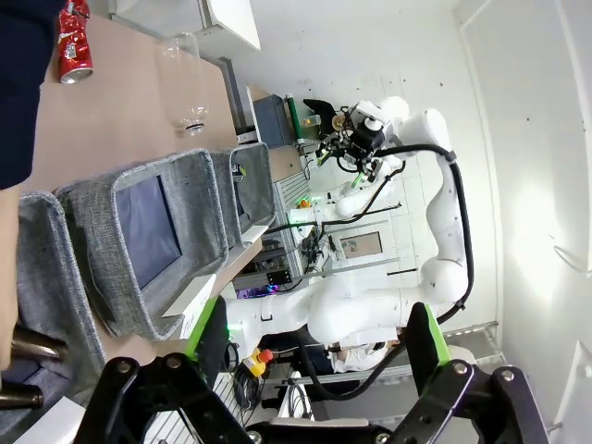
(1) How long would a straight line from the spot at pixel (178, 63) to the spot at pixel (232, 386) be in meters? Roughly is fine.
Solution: 0.93 meters
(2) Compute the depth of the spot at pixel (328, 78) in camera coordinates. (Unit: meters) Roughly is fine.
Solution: 2.86 meters
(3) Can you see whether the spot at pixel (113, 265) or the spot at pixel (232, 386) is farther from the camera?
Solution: the spot at pixel (232, 386)
